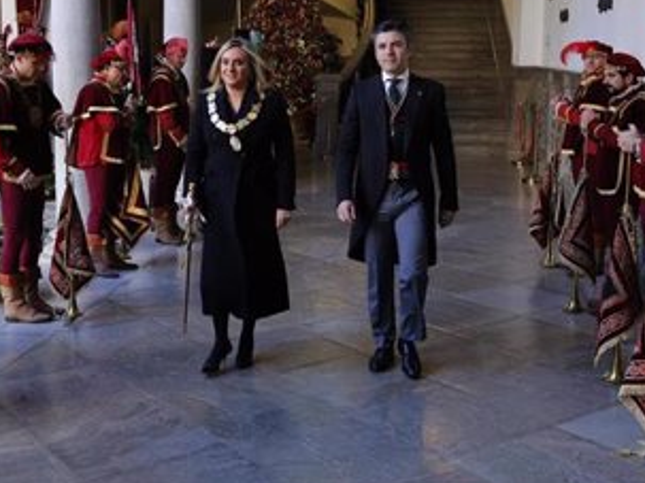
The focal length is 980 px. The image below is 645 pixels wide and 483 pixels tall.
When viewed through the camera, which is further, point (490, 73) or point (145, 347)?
point (490, 73)

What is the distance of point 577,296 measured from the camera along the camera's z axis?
6.22 m

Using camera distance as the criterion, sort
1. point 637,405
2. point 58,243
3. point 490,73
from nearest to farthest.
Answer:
1. point 637,405
2. point 58,243
3. point 490,73

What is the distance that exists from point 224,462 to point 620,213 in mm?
2872

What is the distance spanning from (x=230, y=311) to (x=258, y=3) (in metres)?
9.87

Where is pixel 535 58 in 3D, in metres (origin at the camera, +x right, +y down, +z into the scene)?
(3.01, -2.62, 14.10)

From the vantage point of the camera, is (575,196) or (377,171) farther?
(575,196)

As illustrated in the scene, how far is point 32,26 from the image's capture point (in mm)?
9642

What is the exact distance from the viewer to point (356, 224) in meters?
4.87

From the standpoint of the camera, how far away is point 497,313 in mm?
6028

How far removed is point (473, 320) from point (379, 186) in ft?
4.88

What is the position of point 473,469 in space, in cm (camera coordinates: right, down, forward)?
(56, 85, 379)

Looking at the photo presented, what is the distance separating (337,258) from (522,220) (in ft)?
8.20

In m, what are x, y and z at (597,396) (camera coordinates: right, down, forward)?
(1.24, 0.70, 4.63)

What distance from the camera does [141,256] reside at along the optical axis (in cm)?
759

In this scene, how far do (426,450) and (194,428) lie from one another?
95 centimetres

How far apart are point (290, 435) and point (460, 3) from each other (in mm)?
17057

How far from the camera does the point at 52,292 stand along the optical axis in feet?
20.6

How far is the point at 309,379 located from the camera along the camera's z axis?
4775 millimetres

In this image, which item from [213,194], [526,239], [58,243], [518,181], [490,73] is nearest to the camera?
[213,194]

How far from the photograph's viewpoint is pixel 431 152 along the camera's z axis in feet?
16.0

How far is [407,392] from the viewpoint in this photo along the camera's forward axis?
464 centimetres

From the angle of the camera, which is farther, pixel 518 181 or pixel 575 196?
pixel 518 181
